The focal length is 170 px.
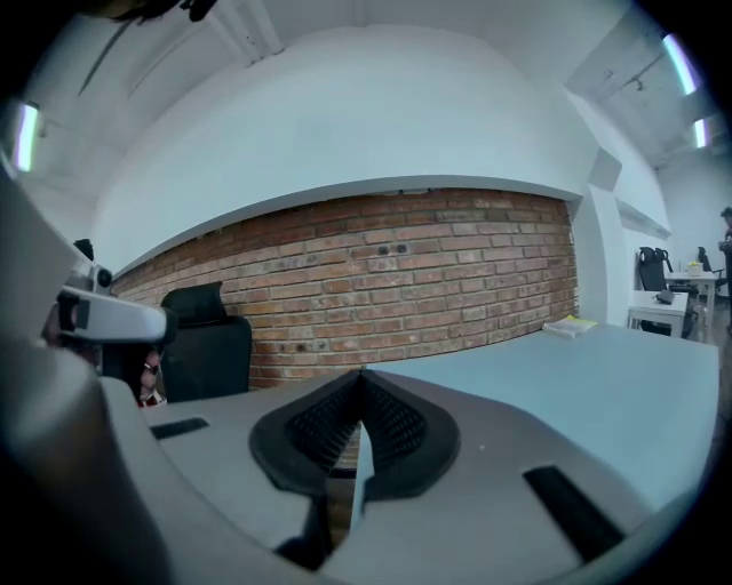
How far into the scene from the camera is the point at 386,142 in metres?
0.511

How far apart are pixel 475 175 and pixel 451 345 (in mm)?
666

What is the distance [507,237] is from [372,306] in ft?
2.217

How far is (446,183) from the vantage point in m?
0.561

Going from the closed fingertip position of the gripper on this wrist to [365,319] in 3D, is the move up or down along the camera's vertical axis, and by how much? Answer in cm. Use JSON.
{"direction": "down", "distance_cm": 7.1}

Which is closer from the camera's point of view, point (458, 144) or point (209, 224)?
point (458, 144)

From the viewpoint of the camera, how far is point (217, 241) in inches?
27.65

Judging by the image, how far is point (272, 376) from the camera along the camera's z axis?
69.8cm

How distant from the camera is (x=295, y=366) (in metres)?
0.690

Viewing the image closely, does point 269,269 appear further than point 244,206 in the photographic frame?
Yes

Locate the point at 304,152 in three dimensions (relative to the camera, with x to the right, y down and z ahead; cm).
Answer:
(-22.1, -50.2, 52.5)

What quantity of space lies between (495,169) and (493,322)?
2.050 feet

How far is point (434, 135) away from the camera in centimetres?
49.9

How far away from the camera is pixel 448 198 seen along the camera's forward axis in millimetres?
636

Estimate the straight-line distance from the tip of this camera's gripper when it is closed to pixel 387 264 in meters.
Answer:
0.580

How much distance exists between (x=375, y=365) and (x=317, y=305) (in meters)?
0.336

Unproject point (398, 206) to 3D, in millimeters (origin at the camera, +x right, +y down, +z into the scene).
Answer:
(136, -329, 651)

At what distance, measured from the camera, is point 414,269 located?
655 millimetres

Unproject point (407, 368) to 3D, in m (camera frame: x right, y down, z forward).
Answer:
(0.160, 0.300, 0.597)

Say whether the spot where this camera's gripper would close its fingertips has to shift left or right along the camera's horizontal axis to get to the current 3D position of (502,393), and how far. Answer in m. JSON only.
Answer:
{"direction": "right", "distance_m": 0.387}

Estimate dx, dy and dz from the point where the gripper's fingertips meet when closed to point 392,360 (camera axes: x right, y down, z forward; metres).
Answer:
(0.121, 0.243, 0.559)

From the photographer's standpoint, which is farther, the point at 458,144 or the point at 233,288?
the point at 233,288

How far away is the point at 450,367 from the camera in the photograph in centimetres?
55.3

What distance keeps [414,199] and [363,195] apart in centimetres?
21.0

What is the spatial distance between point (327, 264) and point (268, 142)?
0.584 m
